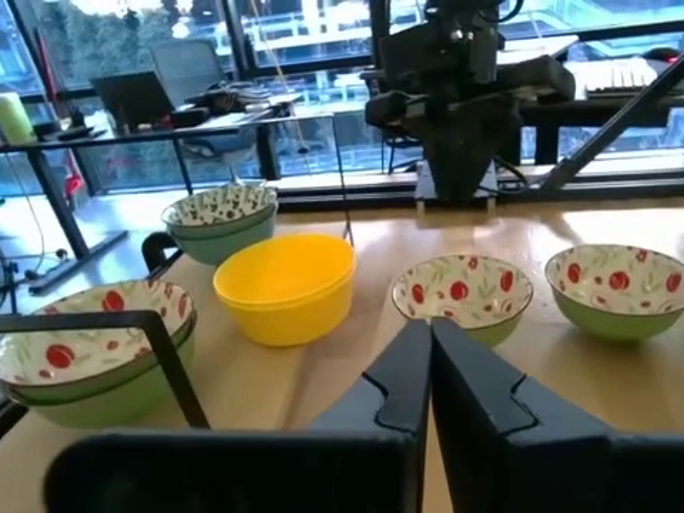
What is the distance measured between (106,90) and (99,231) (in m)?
1.273

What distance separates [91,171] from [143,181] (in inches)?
17.01

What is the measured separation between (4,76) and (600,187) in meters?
4.080

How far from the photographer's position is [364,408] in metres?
0.063

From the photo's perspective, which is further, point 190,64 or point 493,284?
point 190,64

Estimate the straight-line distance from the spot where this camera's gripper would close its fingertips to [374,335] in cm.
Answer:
33.9

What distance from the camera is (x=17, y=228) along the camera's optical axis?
3.315m

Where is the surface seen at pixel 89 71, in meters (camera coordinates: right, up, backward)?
(-1.764, 1.294, -3.384)

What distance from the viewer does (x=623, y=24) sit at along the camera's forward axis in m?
2.551

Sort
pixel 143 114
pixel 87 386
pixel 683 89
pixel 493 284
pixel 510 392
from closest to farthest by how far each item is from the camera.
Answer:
pixel 510 392 → pixel 87 386 → pixel 493 284 → pixel 683 89 → pixel 143 114

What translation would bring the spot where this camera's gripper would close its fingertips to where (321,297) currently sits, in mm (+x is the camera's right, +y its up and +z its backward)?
(-35, -11, -244)

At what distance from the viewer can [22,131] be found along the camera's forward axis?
2158 mm

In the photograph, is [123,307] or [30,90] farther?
[30,90]

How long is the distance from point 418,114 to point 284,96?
2.046 m

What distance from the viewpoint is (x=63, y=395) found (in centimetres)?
27.5

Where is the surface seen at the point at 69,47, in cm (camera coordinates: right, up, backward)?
(-188.0, 144.6, -335.3)

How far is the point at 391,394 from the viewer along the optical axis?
0.067 meters

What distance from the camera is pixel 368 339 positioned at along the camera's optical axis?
43.9 centimetres

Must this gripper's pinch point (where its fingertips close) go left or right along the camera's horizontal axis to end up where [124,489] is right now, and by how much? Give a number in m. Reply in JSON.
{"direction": "left", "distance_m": 0.036}

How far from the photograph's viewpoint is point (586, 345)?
38.1cm

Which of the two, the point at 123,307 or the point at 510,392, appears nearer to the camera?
the point at 510,392

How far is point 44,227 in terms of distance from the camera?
10.326 feet

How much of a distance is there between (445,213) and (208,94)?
6.050 feet

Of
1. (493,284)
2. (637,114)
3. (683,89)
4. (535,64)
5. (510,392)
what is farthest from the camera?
(683,89)

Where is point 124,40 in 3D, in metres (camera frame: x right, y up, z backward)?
(-1.461, 1.460, -3.244)

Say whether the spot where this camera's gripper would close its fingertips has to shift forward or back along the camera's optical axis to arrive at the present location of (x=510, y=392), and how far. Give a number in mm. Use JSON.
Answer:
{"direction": "back", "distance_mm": 41}

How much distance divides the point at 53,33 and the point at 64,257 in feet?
5.336
